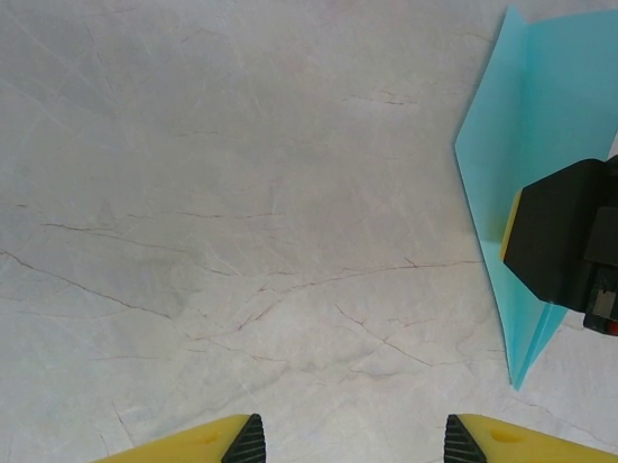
Give the end-effector-frame move to the thin turquoise paper sheet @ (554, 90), all three parts.
A) right 0.11 m, up 0.06 m, forward 0.18 m
B) left 0.11 m, down 0.06 m, forward 0.18 m
C) right 0.11 m, down 0.06 m, forward 0.18 m
D) left 0.11 m, up 0.06 m, forward 0.18 m

A

